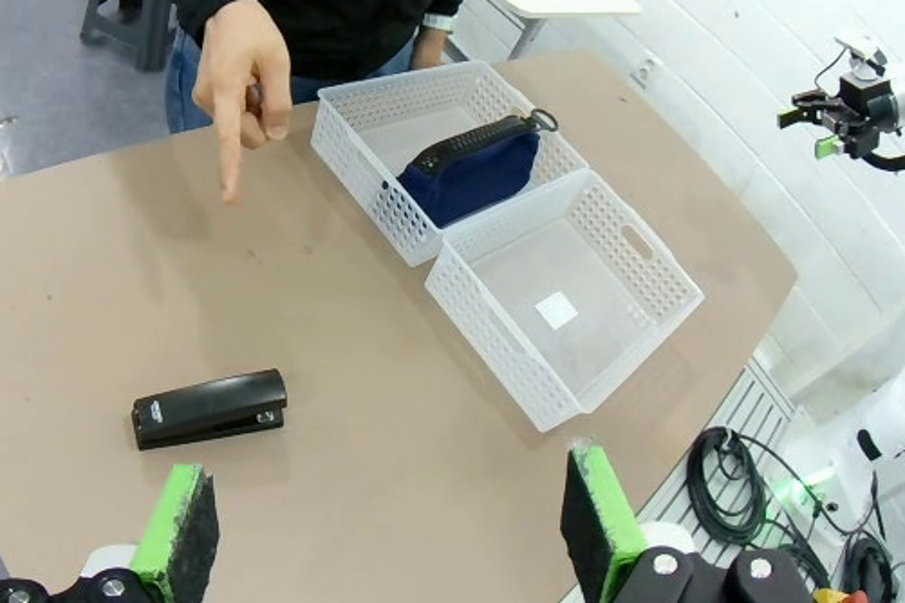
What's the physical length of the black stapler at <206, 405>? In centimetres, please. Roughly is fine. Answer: 12 cm.
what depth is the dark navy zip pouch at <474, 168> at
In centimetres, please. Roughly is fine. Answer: 70 cm or so.
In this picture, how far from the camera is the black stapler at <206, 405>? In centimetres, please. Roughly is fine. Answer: Approximately 46 cm.
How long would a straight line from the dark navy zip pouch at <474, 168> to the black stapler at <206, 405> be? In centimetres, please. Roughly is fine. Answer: It comes to 40 cm.
